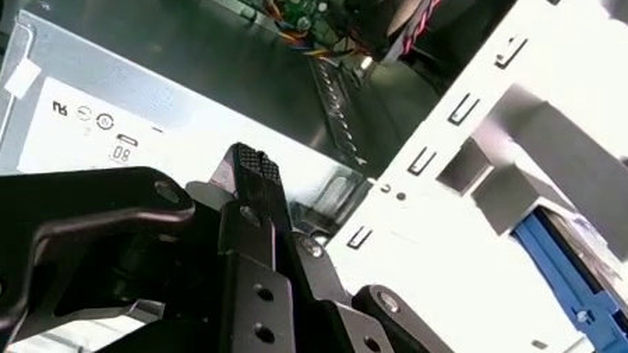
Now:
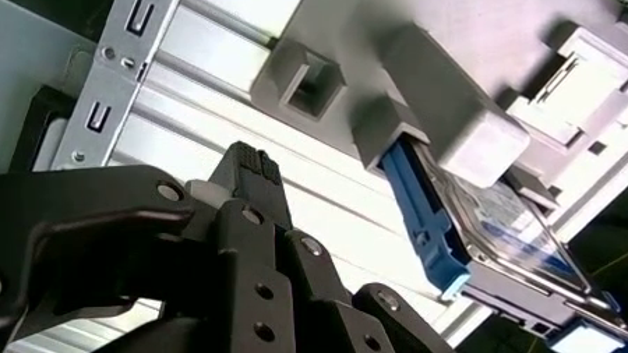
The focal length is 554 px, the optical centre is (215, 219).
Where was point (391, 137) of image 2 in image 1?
[527, 209]
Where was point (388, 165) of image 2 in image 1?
[524, 235]
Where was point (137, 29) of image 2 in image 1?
[415, 172]
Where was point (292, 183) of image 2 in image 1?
[412, 241]
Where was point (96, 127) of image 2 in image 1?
[355, 245]
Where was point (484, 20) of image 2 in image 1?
[615, 101]
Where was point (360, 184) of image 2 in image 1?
[476, 242]
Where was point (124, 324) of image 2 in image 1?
out of view
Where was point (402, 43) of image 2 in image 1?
[537, 122]
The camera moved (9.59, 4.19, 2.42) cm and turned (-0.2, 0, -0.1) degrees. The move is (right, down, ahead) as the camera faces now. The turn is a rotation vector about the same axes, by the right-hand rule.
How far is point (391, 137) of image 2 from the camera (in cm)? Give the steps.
Same point in image 1: (527, 209)
Lens distortion: small
Without the rotation = (527, 209) rotated by (0.2, 0, 0.1) degrees = (527, 208)
Parallax in x = 527 - 391 = 136 px
Pixels from centre = 527 - 215 = 312 px
Depth = (focal length · move right - pixels from centre · move ahead) / parallax = (554 · 9.59 - 312 · 2.42) / 136 = (5312.86 - 755.04) / 136 = 4557.82 / 136 = 33.5 cm
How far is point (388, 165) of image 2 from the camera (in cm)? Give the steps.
Same point in image 1: (524, 235)
Lens distortion: small
Without the rotation = (524, 235) rotated by (0.2, 0, 0.1) degrees = (524, 234)
Parallax in x = 524 - 388 = 136 px
Pixels from centre = 524 - 215 = 309 px
Depth = (focal length · move right - pixels from centre · move ahead) / parallax = (554 · 9.59 - 309 · 2.42) / 136 = (5312.86 - 747.78) / 136 = 4565.08 / 136 = 33.6 cm
